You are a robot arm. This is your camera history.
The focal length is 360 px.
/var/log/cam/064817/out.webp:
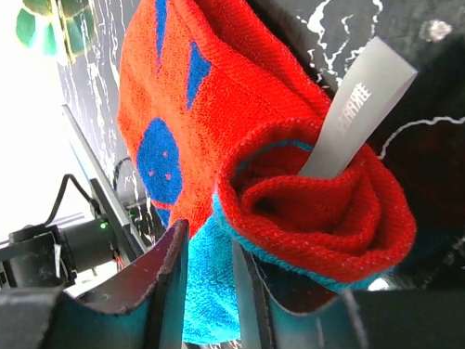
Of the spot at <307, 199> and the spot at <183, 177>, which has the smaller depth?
The spot at <307, 199>
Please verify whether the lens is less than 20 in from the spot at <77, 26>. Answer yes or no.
Yes
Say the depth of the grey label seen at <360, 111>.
3.5 in
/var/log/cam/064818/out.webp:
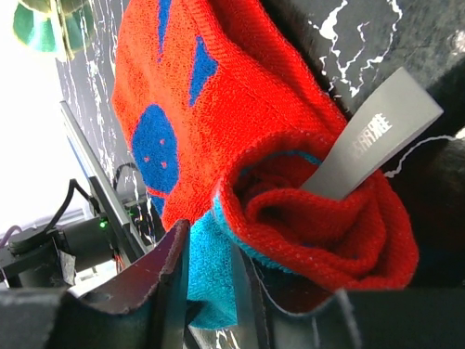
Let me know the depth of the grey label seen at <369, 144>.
3.4 in
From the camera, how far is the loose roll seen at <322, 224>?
3.8 in
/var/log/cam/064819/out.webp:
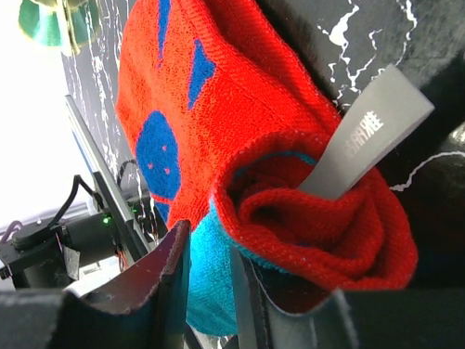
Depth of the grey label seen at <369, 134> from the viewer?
3.4 in
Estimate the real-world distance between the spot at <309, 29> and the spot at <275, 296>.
3.0 in
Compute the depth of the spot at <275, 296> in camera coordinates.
3.0 in
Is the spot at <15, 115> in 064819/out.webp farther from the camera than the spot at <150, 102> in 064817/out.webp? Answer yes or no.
Yes
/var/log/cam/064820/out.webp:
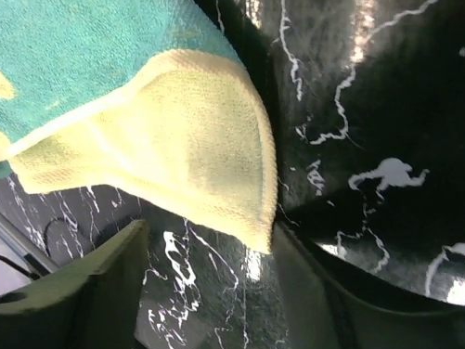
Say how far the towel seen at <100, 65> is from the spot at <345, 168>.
4.4 in
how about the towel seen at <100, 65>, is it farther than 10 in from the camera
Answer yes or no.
No
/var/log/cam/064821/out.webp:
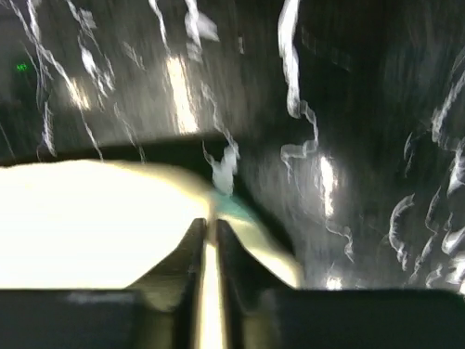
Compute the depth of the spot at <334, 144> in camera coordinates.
6.4 in
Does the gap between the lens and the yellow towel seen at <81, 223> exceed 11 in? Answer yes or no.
No
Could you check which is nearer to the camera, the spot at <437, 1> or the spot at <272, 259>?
The spot at <437, 1>
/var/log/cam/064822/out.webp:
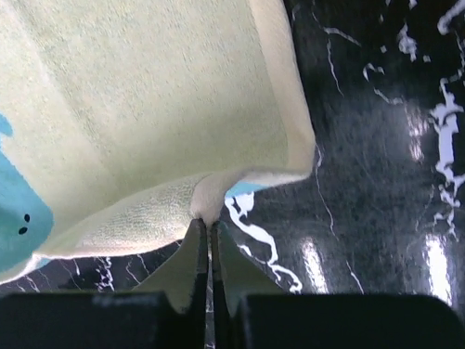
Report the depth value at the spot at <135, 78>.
8.4 in
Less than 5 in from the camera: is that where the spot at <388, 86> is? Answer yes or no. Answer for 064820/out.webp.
Yes
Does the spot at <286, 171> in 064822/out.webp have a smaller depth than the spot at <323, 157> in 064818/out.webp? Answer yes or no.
No
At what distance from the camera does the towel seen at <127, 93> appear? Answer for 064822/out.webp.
8.7 in
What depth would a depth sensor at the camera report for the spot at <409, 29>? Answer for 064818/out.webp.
3.4 in
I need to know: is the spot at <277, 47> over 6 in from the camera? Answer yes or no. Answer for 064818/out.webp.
No
